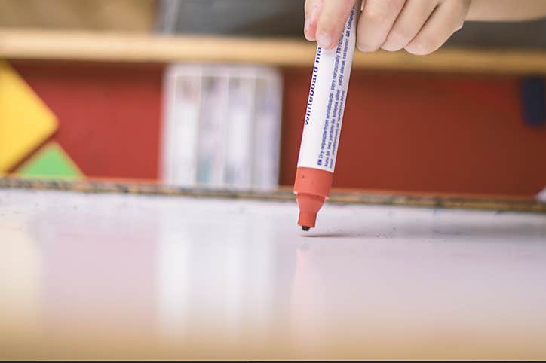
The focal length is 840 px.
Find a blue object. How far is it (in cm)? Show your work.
Pixel: (534, 100)
Edge pixels: (532, 75), (536, 126)
Apparent size = √((536 - 532)² + (126 - 75)²) = 51 px
Physical size ≈ 3.9 cm
Depth = focal length · physical size / apparent size = 840 · 3.9 / 51 = 64.2 cm
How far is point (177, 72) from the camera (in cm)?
65.6
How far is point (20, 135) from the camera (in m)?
0.693
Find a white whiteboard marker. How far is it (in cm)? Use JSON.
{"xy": [323, 121], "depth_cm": 35.3}
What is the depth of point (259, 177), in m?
0.652
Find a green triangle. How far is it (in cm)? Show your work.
Pixel: (50, 164)
Edge pixels: (16, 172), (75, 164)
Apparent size = √((75 - 16)² + (172 - 164)²) = 60 px
Physical size ≈ 4.8 cm
Depth = focal length · physical size / apparent size = 840 · 4.8 / 60 = 67.2 cm
